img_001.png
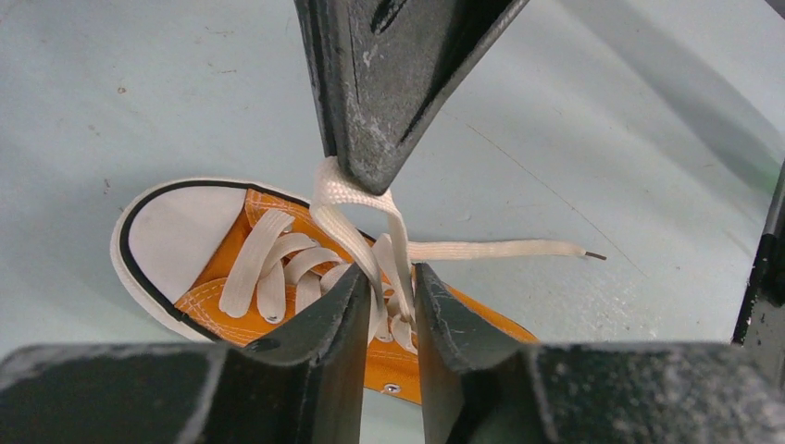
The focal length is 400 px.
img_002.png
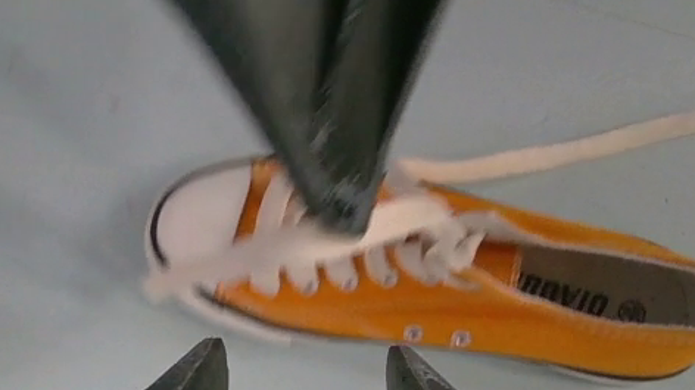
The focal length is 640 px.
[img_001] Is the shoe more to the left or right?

left

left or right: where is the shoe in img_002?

right

